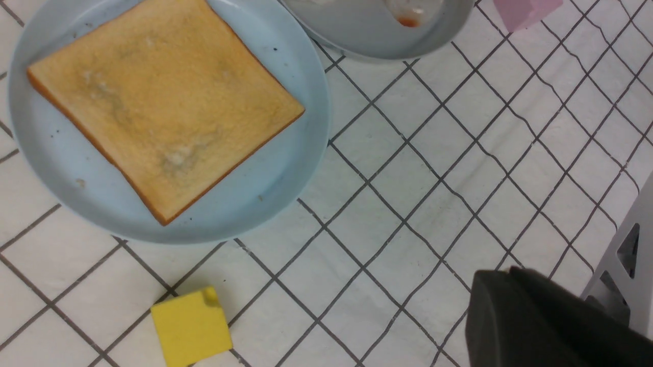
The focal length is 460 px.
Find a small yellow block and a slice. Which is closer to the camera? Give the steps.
Small yellow block: pixel (191, 326), depth ≈ 24.3 cm
Slice: pixel (159, 84), depth ≈ 28.1 cm
Comparison: 24.3 < 28.1
Closer: small yellow block
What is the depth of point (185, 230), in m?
0.28
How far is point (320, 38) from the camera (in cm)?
32.8
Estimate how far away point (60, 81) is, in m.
0.26
